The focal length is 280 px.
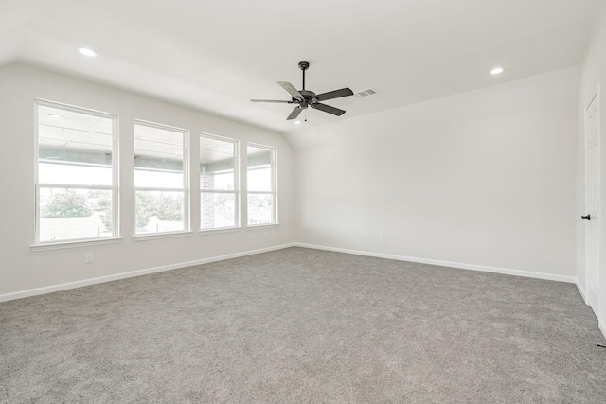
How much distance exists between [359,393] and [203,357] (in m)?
1.19

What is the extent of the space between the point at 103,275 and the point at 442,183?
5.80m

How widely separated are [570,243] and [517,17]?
3.30 meters

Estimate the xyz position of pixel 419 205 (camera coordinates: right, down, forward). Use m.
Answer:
(2.26, 0.07, 5.46)

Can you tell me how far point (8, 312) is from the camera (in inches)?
120

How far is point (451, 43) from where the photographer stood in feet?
10.1

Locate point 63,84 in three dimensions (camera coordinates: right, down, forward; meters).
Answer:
(-3.27, -1.61, 3.86)

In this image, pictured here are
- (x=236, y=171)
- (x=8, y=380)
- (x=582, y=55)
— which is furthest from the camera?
(x=236, y=171)

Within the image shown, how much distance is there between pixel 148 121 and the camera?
473cm

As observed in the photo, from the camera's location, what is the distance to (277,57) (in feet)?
11.0

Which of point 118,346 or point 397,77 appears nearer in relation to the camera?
point 118,346

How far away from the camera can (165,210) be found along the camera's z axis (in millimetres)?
5023

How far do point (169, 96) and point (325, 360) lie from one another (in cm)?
455

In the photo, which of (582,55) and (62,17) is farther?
(582,55)

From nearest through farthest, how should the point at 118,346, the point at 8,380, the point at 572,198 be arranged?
the point at 8,380, the point at 118,346, the point at 572,198

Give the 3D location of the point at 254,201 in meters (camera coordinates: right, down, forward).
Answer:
(-1.14, -0.02, 6.60)

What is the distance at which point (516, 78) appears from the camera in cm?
389

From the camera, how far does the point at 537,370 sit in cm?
197

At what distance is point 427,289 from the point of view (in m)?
3.77

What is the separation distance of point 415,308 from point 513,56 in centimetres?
316

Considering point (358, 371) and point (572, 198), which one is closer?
point (358, 371)

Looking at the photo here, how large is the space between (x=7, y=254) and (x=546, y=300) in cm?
650

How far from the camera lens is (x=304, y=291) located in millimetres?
3711
